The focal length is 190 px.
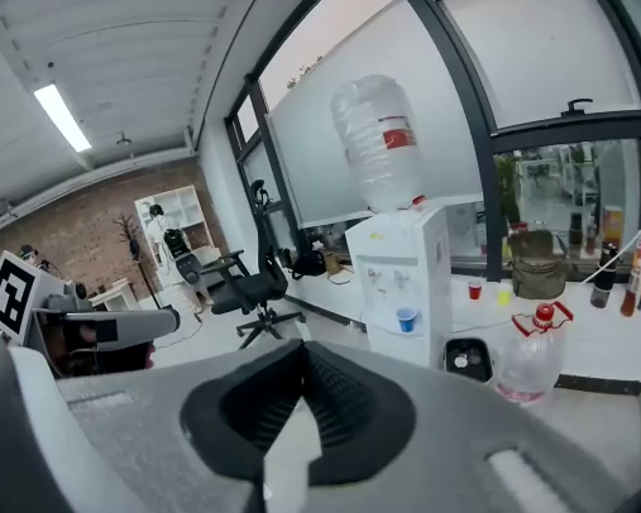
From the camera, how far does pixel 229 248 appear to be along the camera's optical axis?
10.500 ft

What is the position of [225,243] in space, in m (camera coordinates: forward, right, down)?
(3.198, -1.719, -0.236)

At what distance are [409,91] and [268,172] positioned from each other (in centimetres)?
168.6

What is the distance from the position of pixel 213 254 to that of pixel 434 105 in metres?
3.16

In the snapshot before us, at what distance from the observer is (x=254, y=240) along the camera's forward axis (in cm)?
264.2

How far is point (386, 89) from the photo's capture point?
46.7 cm

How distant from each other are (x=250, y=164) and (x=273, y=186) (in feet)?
1.92

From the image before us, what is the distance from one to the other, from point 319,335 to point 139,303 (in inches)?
121.95

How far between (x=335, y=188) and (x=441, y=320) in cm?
120.1

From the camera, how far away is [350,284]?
4.301ft

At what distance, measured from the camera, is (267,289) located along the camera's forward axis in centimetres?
129.1

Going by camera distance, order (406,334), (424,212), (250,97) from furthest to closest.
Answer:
(250,97), (406,334), (424,212)

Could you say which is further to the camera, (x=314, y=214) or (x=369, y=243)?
(x=314, y=214)

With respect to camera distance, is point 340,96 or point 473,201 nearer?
point 340,96

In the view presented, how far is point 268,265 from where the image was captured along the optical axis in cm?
131.9

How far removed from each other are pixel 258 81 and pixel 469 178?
2.29 metres

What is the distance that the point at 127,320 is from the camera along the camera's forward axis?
0.11m

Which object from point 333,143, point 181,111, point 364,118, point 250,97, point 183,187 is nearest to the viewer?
point 364,118

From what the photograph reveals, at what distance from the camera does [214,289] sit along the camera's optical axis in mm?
2926

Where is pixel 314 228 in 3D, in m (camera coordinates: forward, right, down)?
(1.987, -0.064, -0.300)

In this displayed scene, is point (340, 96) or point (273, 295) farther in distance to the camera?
point (273, 295)

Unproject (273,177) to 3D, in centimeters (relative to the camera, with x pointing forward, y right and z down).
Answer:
(202.3, -52.3, -90.4)

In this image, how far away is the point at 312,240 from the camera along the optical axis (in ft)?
6.90
